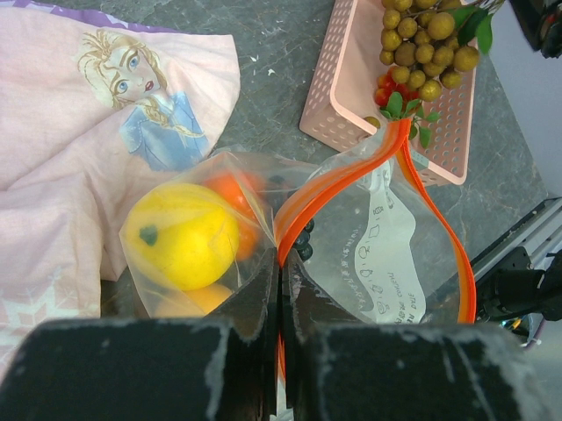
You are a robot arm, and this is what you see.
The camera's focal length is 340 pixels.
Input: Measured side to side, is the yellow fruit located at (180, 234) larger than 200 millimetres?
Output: No
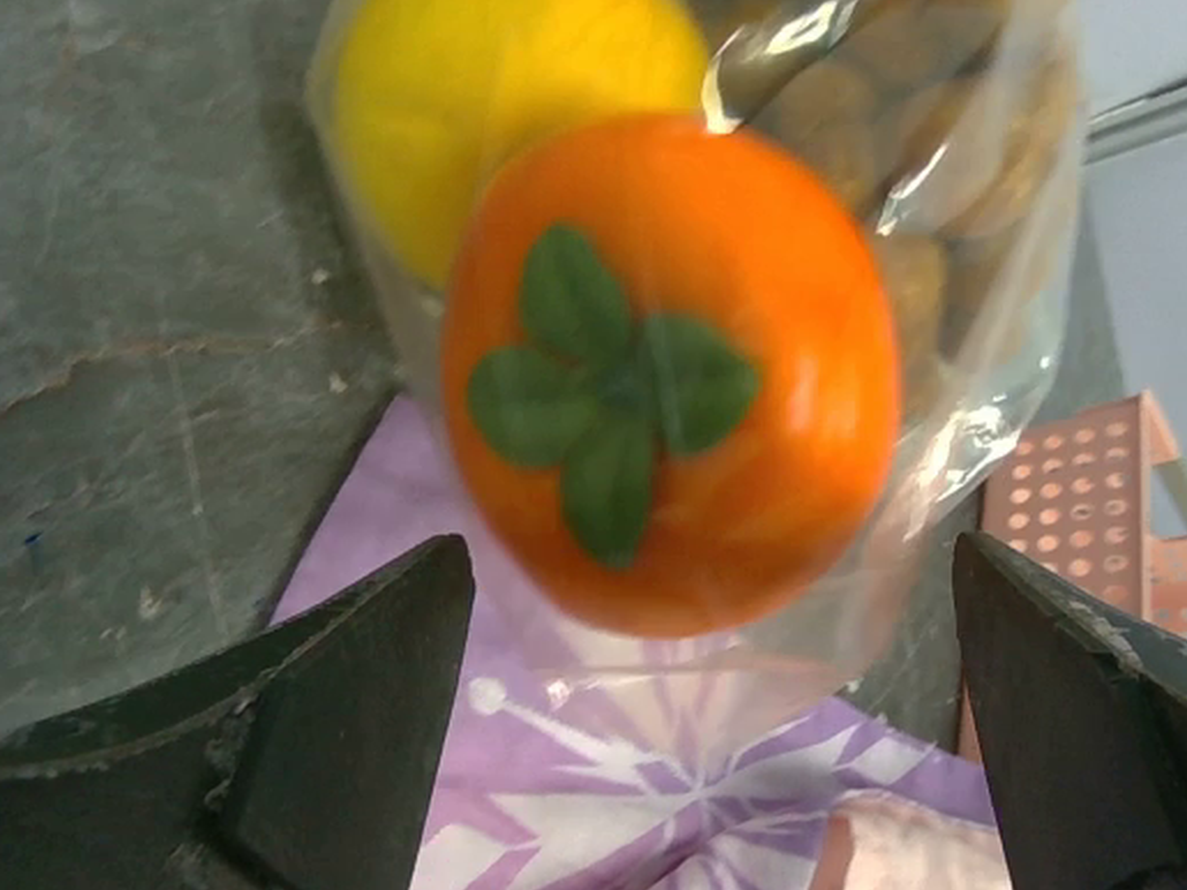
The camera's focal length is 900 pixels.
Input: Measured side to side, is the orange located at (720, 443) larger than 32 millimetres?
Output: Yes
